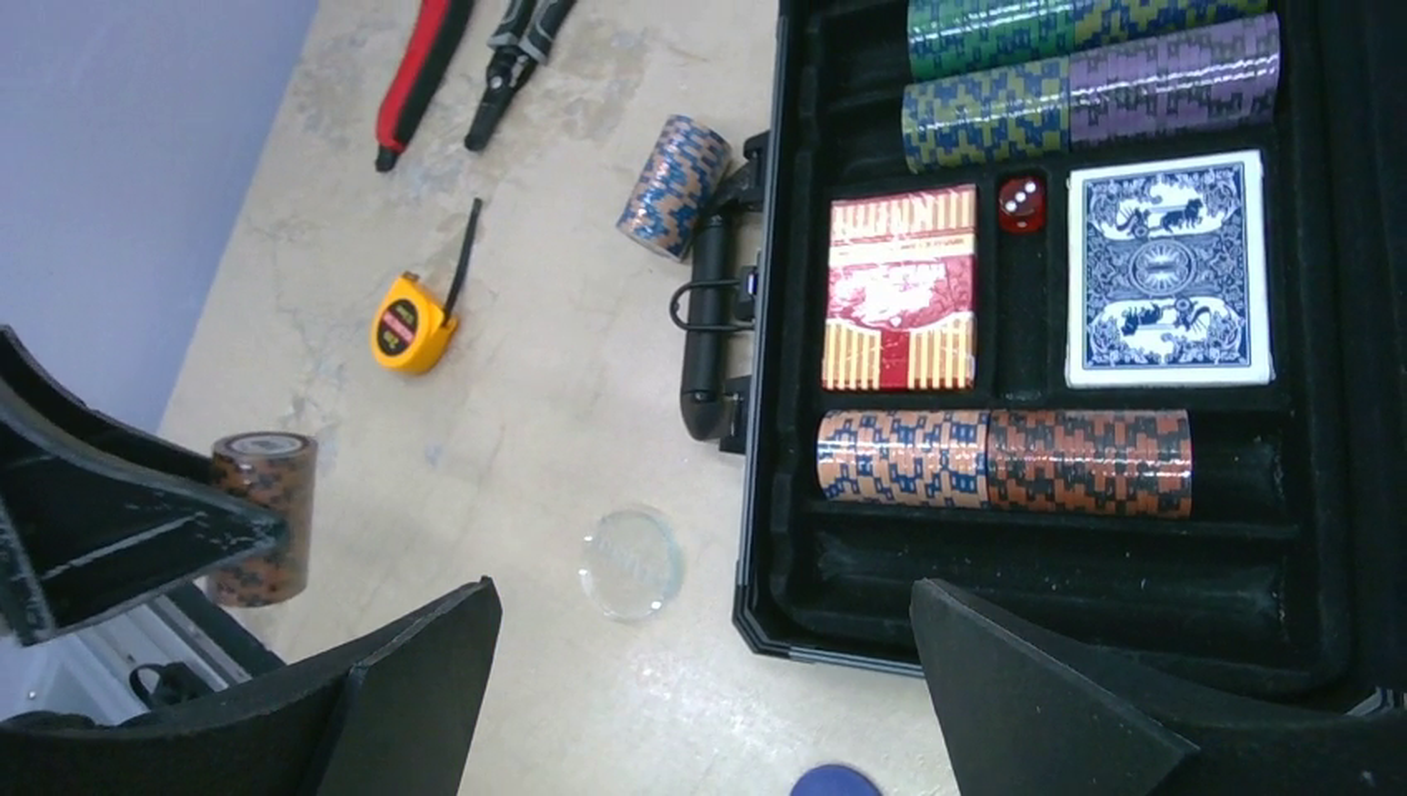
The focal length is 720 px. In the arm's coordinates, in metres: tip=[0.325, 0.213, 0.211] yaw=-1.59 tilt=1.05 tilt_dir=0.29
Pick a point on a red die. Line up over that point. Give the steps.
Red die: pixel (1022, 191)
Going straight down, the gripper lands at: (916, 580)
Offset right in the image ≈ 0.063 m
Offset up in the image ≈ 0.161 m
Image right, in the arm's axes = (cos(yaw), sin(yaw)) = (cos(-1.59), sin(-1.59)) = (-0.019, -1.000)
Image up, in the arm's axes = (-sin(yaw), cos(yaw)) = (1.000, -0.019)
Move = offset right * image right + offset up * image up = 0.063 * (-0.019, -1.000) + 0.161 * (1.000, -0.019) = (0.160, -0.066) m
Target = tip + move = (0.325, 0.213) + (0.160, -0.066) = (0.485, 0.147) m
Distance to move = sqrt(0.160^2 + (-0.066)^2) = 0.173 m
Already lined up (within 0.02 m)? 0.173 >= 0.02, so no
